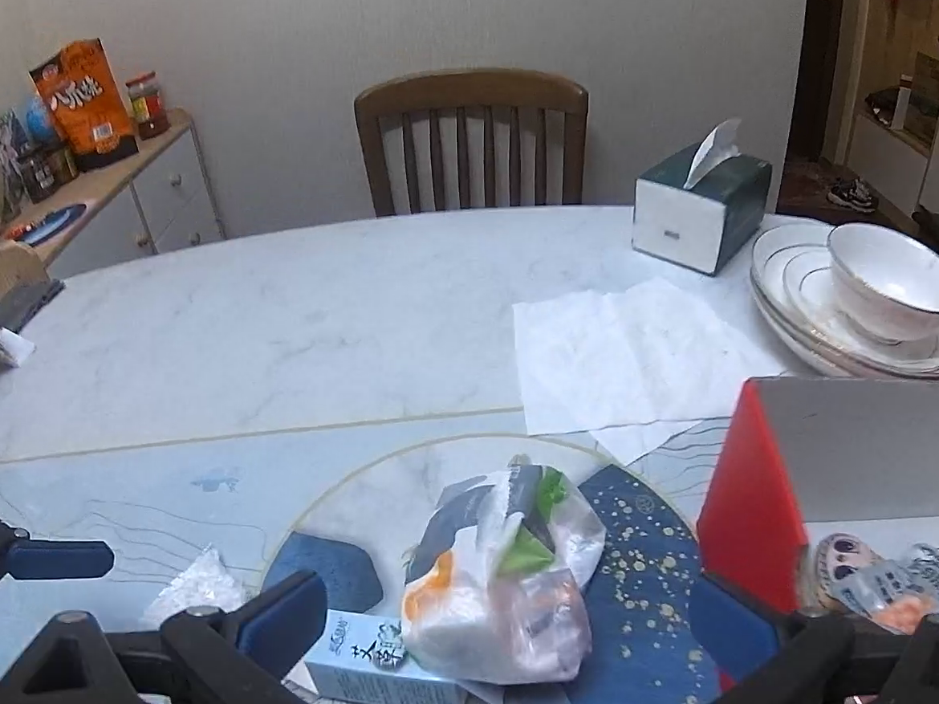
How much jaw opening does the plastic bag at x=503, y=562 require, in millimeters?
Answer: roughly 78 mm
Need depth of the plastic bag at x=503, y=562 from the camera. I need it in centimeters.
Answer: Roughly 23.0 cm from the viewpoint.
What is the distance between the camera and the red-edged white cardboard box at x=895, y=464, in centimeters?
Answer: That's 27.4 cm.
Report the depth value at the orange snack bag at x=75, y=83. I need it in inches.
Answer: It's roughly 27.7 in from the lens.
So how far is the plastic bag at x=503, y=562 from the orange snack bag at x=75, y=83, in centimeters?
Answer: Just about 112.7 cm.
